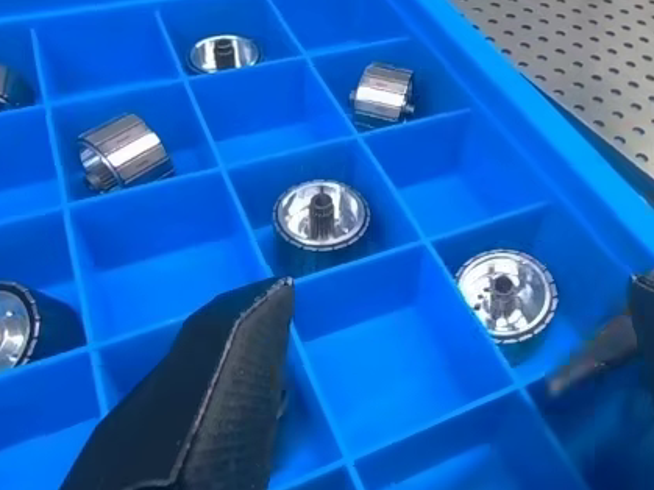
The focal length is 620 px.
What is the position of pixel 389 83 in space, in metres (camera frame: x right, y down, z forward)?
(0.025, -0.063, 0.237)

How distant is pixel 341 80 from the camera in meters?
0.258

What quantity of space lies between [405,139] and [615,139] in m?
0.149

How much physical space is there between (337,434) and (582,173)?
10.8 cm

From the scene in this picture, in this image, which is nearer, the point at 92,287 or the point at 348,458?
the point at 348,458

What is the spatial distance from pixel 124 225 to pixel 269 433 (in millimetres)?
139

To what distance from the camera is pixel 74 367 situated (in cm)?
16.9

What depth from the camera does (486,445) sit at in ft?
0.594

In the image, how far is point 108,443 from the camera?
0.222ft

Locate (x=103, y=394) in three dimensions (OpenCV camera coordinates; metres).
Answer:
(-0.057, 0.038, 0.164)

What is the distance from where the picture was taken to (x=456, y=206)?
240mm

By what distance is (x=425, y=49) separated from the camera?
0.830 ft

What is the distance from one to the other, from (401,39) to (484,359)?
14.8 cm

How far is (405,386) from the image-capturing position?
0.641 ft

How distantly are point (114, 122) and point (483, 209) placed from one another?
139 mm

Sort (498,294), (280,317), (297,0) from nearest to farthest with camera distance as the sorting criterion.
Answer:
(280,317), (498,294), (297,0)

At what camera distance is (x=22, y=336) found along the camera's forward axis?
181 mm

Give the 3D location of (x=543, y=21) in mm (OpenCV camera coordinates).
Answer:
(144, -149, 391)

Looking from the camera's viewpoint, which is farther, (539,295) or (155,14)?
(155,14)

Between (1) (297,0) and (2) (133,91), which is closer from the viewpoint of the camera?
(2) (133,91)

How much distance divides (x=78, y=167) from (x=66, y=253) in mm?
36

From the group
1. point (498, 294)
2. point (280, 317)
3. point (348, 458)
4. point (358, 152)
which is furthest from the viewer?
point (358, 152)

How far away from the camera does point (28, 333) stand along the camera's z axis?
7.06 inches
